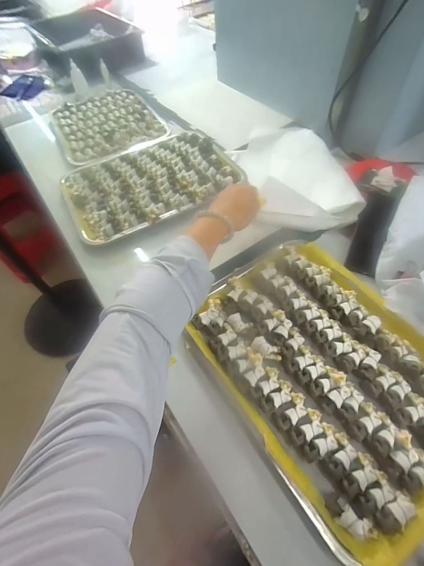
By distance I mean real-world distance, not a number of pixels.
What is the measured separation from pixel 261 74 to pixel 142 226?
0.558m

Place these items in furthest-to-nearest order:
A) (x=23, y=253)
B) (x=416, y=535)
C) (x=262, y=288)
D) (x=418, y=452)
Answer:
(x=23, y=253)
(x=262, y=288)
(x=418, y=452)
(x=416, y=535)

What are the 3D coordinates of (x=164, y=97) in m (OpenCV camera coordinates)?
(-0.147, -0.578, 0.887)

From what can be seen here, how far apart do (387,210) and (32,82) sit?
118.5 cm

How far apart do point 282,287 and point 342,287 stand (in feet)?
0.308

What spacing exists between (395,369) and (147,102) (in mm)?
903

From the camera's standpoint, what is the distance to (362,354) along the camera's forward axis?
36.7cm

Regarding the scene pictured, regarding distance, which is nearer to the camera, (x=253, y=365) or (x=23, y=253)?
(x=253, y=365)

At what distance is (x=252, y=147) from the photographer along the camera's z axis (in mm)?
674

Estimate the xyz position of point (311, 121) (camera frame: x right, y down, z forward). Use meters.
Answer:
(0.240, -0.391, 0.687)

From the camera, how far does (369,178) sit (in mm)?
560

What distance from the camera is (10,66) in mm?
1069

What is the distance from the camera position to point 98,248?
50.1 cm

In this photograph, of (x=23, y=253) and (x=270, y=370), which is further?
(x=23, y=253)

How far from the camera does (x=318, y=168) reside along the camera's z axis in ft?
1.945

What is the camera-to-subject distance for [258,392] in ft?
1.142

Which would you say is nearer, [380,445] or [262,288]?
[380,445]

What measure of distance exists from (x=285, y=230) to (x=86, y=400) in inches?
17.02

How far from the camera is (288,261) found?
452mm

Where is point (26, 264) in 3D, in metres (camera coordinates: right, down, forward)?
(-0.835, -0.081, 1.281)

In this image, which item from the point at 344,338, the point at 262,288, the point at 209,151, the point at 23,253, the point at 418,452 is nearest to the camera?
the point at 418,452

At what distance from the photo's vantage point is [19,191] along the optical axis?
47.78 inches
